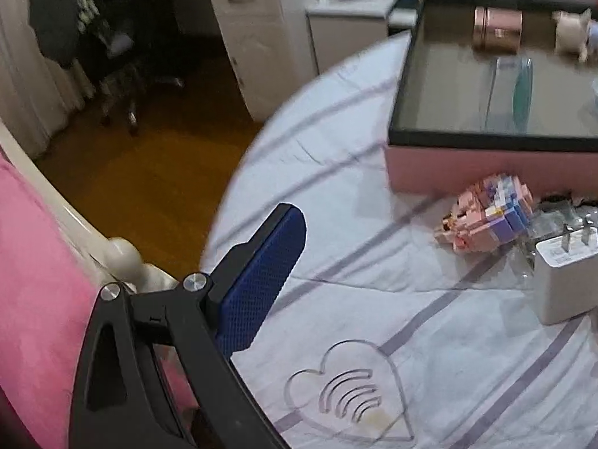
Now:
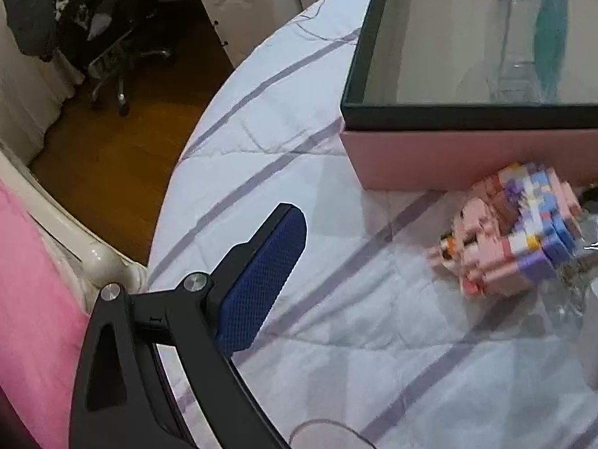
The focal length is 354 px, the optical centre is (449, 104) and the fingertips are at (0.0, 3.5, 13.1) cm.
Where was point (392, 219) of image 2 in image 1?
[410, 209]
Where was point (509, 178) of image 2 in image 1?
[490, 182]
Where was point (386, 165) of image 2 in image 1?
[410, 170]
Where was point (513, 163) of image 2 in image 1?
[493, 174]
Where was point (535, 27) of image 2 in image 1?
[514, 90]
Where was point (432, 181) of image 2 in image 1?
[438, 183]
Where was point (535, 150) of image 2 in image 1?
[509, 166]
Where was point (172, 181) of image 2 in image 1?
[234, 179]
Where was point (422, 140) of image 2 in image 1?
[435, 153]
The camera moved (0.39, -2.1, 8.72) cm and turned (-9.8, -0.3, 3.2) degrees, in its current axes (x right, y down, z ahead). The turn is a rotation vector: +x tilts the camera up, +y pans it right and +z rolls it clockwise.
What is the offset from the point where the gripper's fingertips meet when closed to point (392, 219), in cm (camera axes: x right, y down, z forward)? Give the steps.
Same point in image 1: (410, 209)
Lens distortion: small
Corrected for the turn = (410, 209) rotated by (9.8, 0.3, -3.2) degrees = (417, 148)
Shift in y = 148 - 219 = -71 px
Pixels from centre = 148 - 104 = 44 px
Depth = (focal length * move down - pixels from centre * move ahead) / shift = (354 * (-2.1) - 44 * 8.72) / (-71) = (-743.4 - 383.68) / (-71) = -1127.08 / (-71) = 15.9 cm
Right of the camera ~ -2.7 cm
Down from the camera ~ 5.4 cm
From the fingertips = (right, down, depth) - fingertips = (-2.7, 5.4, 15.9) - (0.0, 3.5, 13.1) = (-2.7, 1.9, 2.8) cm
If I closed now, would that point be between the fingertips? no
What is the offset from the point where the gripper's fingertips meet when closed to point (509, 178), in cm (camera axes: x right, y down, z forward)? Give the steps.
Same point in image 1: (490, 182)
Lens distortion: small
Corrected for the turn = (490, 182) rotated by (9.8, 0.3, -3.2) degrees = (493, 118)
Shift in y = 118 - 178 = -60 px
Pixels from centre = 118 - 104 = 14 px
Depth = (focal length * move down - pixels from centre * move ahead) / shift = (354 * (-2.1) - 14 * 8.72) / (-60) = (-743.4 - 122.08) / (-60) = -865.48 / (-60) = 14.4 cm
Right of the camera = (x - centre x) * depth / focal length = (509 - 449) * 14.4 / 354 = 2.4 cm
Down from the camera = (y - centre y) * depth / focal length = (178 - 104) * 14.4 / 354 = 3.0 cm
From the fingertips = (right, down, depth) - fingertips = (2.4, 3.0, 14.4) - (0.0, 3.5, 13.1) = (2.4, -0.5, 1.3) cm
If I closed now, would that point be between the fingertips? maybe
